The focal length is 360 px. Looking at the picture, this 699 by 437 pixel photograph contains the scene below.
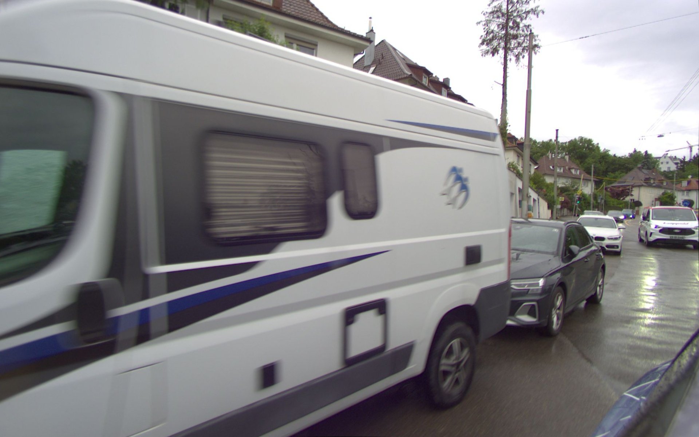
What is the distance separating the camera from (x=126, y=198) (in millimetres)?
1395

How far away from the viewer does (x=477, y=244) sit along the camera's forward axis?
3044mm

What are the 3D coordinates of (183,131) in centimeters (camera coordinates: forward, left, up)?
(155, 69, 34)

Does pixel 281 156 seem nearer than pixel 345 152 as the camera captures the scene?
Yes

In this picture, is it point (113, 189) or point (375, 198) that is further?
point (375, 198)

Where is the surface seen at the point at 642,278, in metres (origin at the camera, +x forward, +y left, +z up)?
(8.93, -7.34, -1.53)

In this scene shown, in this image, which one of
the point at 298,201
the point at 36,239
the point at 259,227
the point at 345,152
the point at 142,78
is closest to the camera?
the point at 36,239

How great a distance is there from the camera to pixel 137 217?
4.61 feet

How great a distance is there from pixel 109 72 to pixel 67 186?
0.46m

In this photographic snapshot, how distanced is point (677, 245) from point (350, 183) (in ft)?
70.9

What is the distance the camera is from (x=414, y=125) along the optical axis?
2.60 meters

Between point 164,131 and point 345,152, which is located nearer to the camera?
point 164,131

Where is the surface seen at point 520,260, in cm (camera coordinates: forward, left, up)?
(474, -230, -58)

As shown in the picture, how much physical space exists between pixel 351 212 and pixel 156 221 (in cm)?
107

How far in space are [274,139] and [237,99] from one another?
9.5 inches

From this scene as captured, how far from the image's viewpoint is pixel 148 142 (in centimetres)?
146

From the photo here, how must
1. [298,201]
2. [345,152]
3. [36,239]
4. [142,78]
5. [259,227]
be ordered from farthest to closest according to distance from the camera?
1. [345,152]
2. [298,201]
3. [259,227]
4. [142,78]
5. [36,239]

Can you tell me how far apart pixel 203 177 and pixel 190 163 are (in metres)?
0.09

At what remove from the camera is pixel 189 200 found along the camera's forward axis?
156cm

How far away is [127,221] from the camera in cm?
141

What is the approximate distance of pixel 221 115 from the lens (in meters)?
1.68

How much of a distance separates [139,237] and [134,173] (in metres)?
0.25

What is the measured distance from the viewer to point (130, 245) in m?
1.39
